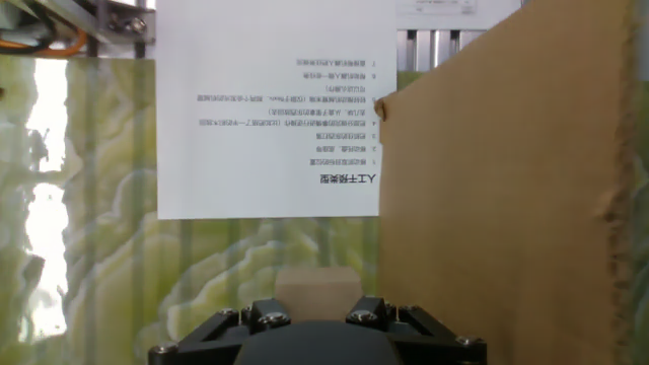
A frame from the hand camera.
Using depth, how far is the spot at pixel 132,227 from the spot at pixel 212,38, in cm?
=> 17.7 centimeters
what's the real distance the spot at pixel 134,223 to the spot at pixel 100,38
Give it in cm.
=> 15.6 centimeters
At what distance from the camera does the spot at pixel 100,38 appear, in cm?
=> 37.7 centimeters
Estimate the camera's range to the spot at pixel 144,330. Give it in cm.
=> 39.5 centimeters
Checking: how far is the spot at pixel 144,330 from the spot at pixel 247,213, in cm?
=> 13.2 centimeters
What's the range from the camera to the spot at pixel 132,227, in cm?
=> 39.4 centimeters
